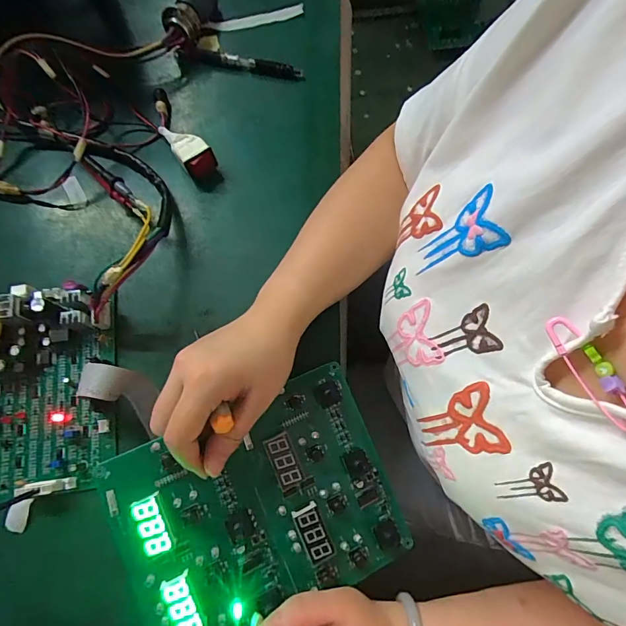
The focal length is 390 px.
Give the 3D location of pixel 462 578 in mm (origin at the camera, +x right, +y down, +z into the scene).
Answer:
(181, 320, 474)

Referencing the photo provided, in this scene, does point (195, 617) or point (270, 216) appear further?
point (270, 216)

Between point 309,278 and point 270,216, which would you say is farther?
point 270,216

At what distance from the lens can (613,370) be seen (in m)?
0.178

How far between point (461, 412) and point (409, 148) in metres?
0.222

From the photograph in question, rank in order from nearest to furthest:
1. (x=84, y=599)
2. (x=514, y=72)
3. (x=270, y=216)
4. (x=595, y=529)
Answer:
(x=595, y=529), (x=514, y=72), (x=84, y=599), (x=270, y=216)

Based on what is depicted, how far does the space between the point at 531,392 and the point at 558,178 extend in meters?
0.110

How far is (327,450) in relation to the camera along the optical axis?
32.4cm

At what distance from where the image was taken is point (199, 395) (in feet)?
0.837

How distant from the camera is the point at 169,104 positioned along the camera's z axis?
16.50 inches

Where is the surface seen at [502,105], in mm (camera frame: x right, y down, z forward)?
(109, -119, 225)

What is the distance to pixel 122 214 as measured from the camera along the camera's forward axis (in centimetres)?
39.1

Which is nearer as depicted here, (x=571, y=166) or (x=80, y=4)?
(x=571, y=166)

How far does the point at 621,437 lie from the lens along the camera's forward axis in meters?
0.177

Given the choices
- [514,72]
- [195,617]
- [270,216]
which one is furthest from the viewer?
[270,216]

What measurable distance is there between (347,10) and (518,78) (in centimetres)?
37.5

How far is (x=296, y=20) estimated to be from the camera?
1.532 ft

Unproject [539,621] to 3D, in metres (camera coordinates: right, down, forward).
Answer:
(0.168, 0.229, 0.291)

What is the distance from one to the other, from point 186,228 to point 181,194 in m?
0.036

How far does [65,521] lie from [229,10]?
1.772ft

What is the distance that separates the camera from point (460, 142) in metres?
0.251

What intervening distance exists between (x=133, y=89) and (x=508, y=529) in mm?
529

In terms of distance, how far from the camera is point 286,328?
0.965ft
